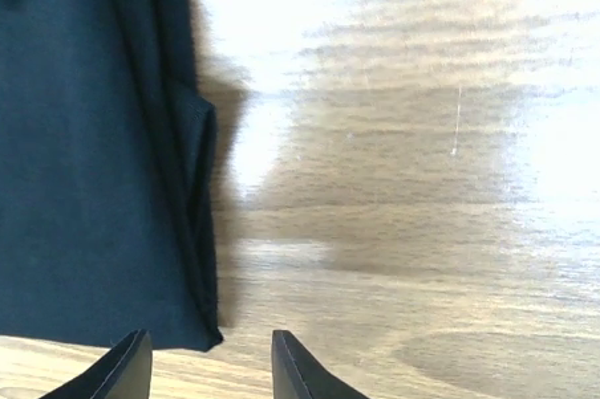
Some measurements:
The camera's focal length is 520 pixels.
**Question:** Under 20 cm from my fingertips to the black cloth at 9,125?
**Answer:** Yes.

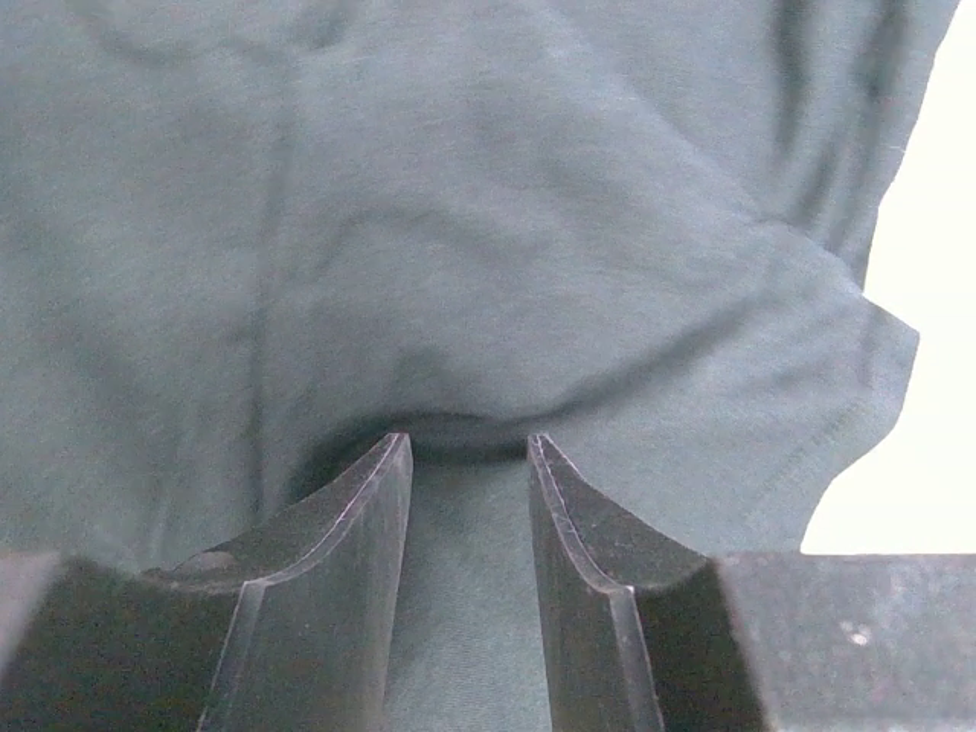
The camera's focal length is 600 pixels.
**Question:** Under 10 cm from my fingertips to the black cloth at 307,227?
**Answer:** Yes.

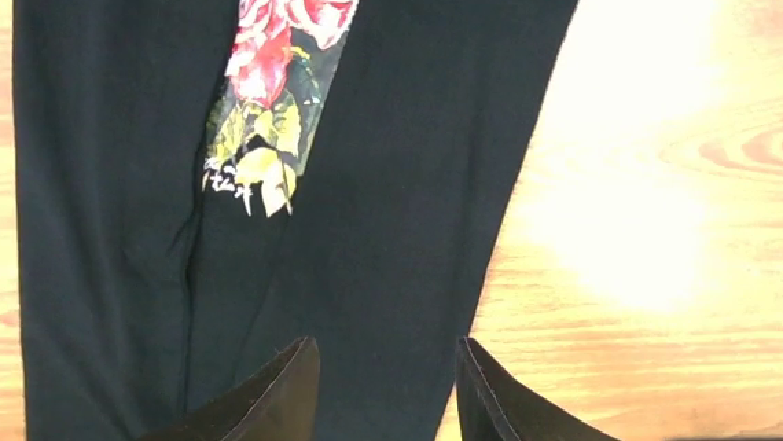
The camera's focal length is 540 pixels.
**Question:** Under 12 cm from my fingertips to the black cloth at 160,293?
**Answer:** No.

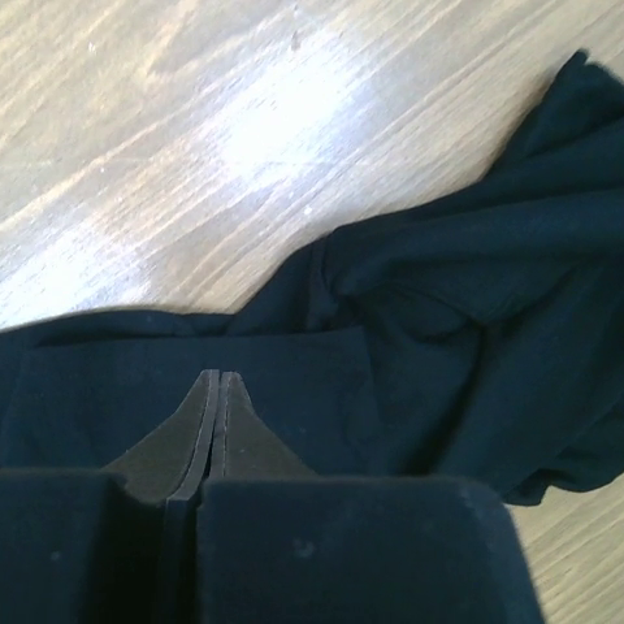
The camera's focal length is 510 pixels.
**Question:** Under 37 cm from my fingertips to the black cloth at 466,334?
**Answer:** Yes.

